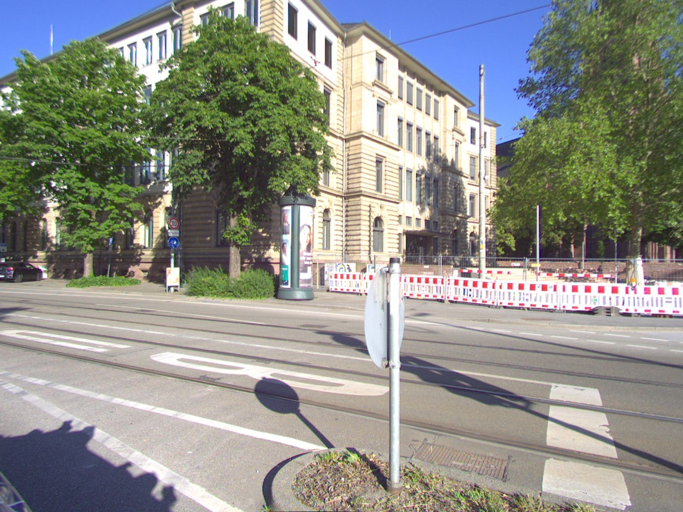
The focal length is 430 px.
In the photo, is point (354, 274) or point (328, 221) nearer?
point (354, 274)

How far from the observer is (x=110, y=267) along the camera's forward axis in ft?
107

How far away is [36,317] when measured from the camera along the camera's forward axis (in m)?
11.4

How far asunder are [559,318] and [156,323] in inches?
444

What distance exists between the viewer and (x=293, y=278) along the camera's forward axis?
1804 cm

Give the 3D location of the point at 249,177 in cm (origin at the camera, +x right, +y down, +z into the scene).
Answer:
(-401, -331, 1827)

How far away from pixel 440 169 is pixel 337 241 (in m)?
17.3

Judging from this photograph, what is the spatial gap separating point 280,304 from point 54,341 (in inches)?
388

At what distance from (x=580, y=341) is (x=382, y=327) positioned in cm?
415

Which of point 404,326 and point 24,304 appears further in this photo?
point 24,304

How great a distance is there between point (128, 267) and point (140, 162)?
8.38 m

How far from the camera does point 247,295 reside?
735 inches

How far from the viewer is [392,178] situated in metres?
36.3

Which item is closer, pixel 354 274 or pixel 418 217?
pixel 354 274

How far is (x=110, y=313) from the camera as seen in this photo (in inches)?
497

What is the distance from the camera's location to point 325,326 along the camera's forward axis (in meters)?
10.5

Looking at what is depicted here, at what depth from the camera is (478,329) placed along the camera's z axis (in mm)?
10812

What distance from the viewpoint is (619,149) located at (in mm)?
26285

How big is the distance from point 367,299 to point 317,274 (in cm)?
410

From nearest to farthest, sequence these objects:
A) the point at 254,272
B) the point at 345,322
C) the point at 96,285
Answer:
the point at 345,322 → the point at 254,272 → the point at 96,285

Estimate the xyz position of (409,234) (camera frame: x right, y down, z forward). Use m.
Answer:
(6.18, -1.93, 39.28)

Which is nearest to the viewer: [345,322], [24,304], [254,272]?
[345,322]

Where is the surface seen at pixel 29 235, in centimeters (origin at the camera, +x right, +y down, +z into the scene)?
(-2929, -186, 3851)
